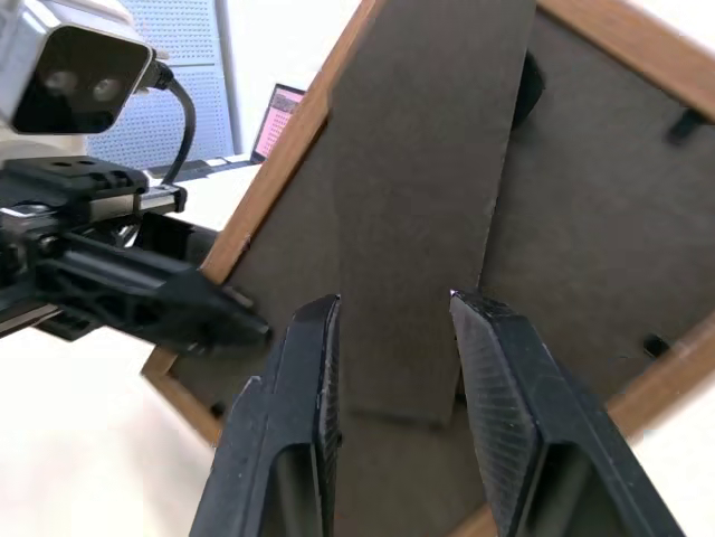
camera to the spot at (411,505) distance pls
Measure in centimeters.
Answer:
13.4 cm
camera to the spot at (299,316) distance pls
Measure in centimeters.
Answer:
8.1 cm
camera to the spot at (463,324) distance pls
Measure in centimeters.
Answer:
9.5 cm
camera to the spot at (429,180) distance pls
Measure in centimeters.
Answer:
11.3 cm
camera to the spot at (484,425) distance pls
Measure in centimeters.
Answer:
7.6 cm
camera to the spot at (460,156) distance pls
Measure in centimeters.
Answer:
11.1 cm
